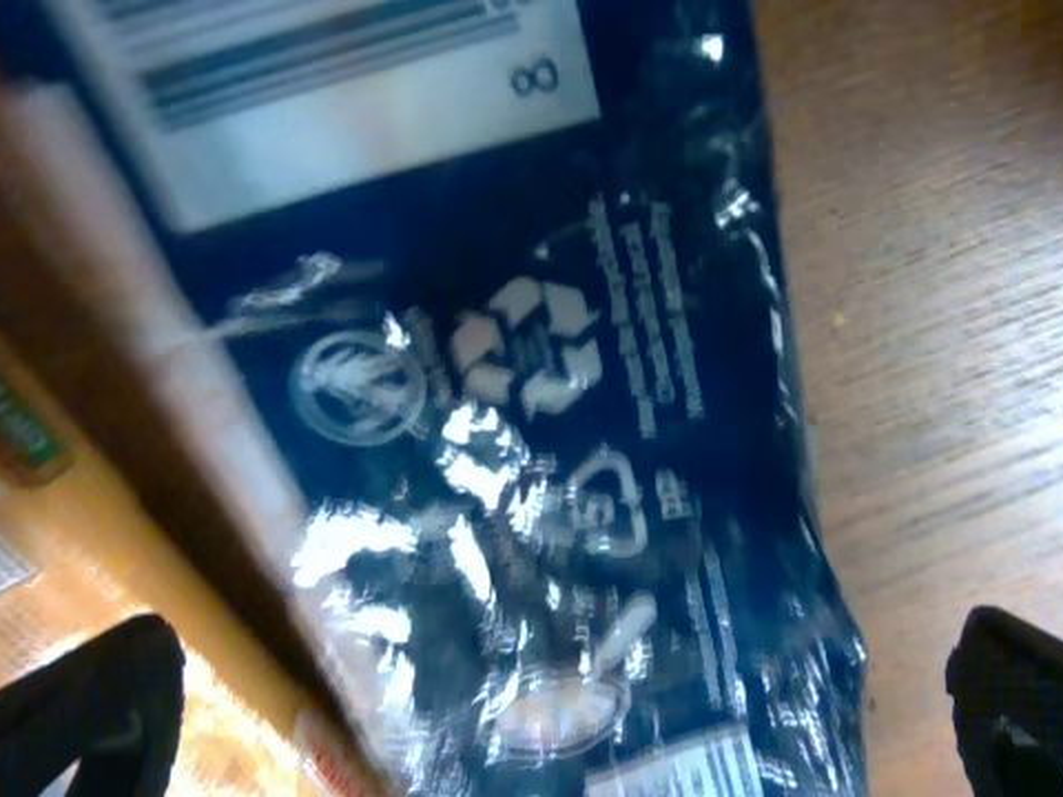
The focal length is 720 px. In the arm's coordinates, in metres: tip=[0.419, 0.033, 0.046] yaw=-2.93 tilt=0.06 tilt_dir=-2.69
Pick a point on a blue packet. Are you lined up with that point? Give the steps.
Blue packet: pixel (450, 180)
Where the gripper would land: (579, 456)
Offset right in the image ~ -0.020 m
Offset up in the image ~ 0.053 m
Image right, in the arm's axes = (cos(yaw), sin(yaw)) = (cos(-2.93), sin(-2.93)) = (-0.978, -0.210)
Image up, in the arm's axes = (-sin(yaw), cos(yaw)) = (0.210, -0.978)
Move = offset right * image right + offset up * image up = -0.020 * (-0.978, -0.210) + 0.053 * (0.210, -0.978) = (0.031, -0.048) m
Goal = tip + move = (0.419, 0.033) + (0.031, -0.048) = (0.450, -0.015) m
Length of the move = sqrt(0.031**2 + (-0.048)**2) = 0.057 m
Lined up (within 0.02 m)? 0.057 >= 0.02, so no
